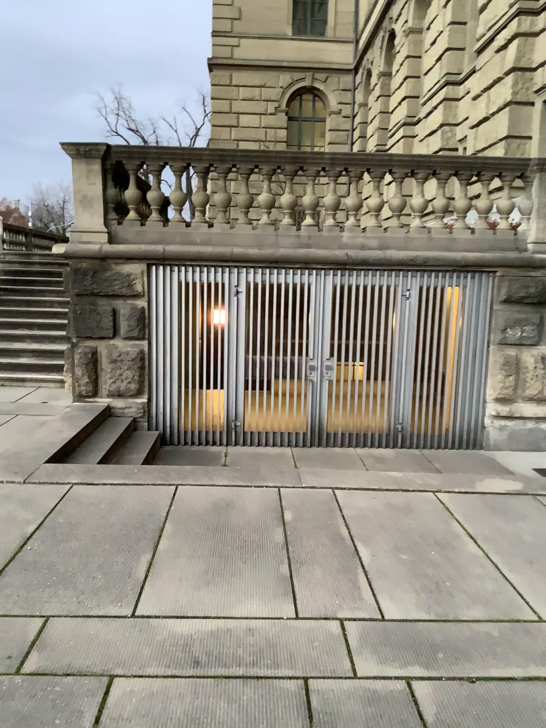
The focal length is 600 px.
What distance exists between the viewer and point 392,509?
4062 millimetres

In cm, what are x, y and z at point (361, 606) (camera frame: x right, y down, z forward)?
(42, 118, 286)

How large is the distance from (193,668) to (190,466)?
2.57 meters

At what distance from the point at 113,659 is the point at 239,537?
4.08 feet

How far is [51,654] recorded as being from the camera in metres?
2.42

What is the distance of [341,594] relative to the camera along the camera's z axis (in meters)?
2.95

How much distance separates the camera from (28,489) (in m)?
4.18

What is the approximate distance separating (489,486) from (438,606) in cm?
185

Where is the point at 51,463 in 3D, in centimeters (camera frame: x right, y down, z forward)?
(-172, 84, 471)

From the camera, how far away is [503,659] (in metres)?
2.49

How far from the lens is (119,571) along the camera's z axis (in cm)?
309

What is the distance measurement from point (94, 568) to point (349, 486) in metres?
2.04

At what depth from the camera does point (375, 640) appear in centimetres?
259

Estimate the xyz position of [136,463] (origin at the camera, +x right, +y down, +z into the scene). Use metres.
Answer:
(-1.09, 0.86, 4.85)

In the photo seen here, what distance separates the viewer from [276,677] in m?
2.34

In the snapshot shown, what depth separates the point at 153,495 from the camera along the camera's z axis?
419cm
